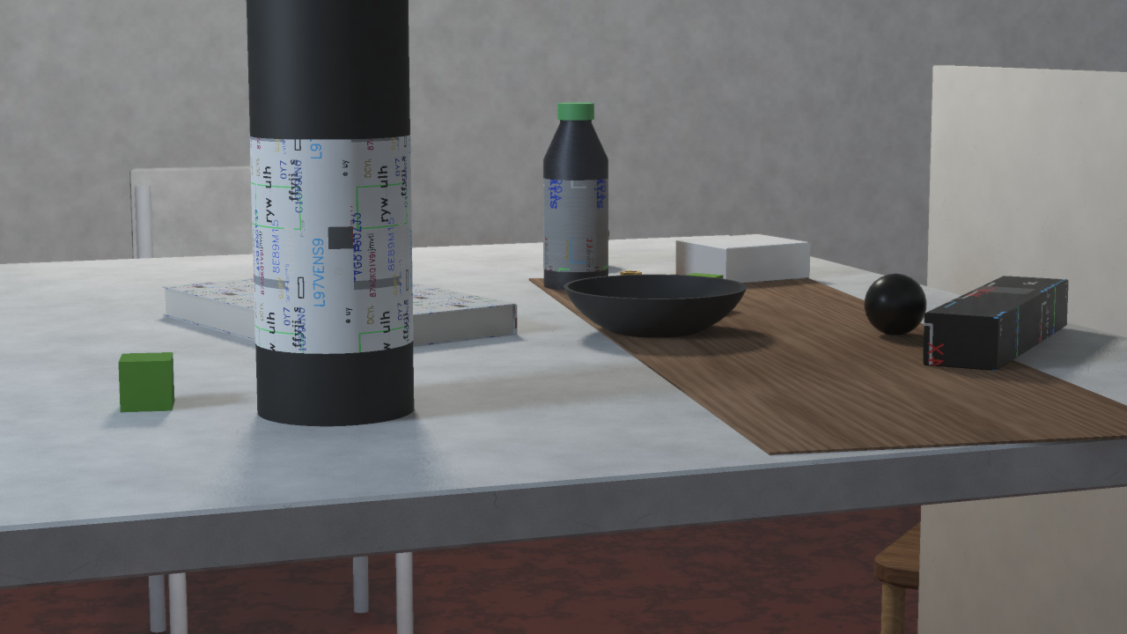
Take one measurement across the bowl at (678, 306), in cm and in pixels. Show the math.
True span ≈ 10.9 cm
Edge pixels: (576, 306), (734, 306)
Span in pixels = 734 - 576 = 158 px
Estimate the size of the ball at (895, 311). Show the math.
True span ≈ 4.2 cm
Edge pixels: (895, 274), (895, 335)
Span in pixels = 335 - 274 = 61 px
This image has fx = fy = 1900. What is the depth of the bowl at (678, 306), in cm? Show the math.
Distance = focal length * true span / span in pixels = 1900 * 10.9 / 158 = 131.1 cm
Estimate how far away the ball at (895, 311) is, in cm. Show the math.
Distance = focal length * true span / span in pixels = 1900 * 4.2 / 61 = 130.8 cm
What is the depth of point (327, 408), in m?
1.03
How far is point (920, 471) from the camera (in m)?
0.97
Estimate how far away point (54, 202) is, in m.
4.33
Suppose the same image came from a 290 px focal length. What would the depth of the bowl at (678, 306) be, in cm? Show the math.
Distance = focal length * true span / span in pixels = 290 * 10.9 / 158 = 20.0 cm
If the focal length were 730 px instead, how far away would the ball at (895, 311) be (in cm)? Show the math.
Distance = focal length * true span / span in pixels = 730 * 4.2 / 61 = 50.3 cm
